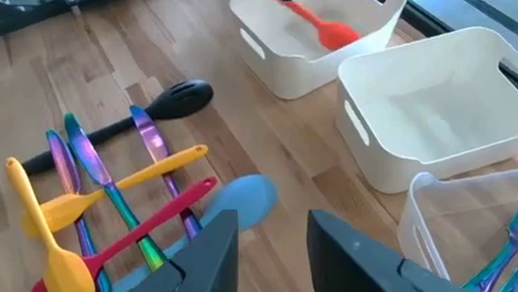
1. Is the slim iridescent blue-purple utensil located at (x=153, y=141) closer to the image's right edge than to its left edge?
no
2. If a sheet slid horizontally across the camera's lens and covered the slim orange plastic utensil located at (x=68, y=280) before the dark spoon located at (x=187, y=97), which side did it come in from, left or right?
left
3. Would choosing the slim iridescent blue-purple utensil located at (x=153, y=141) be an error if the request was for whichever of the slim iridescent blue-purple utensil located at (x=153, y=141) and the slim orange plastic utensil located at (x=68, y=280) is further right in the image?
no
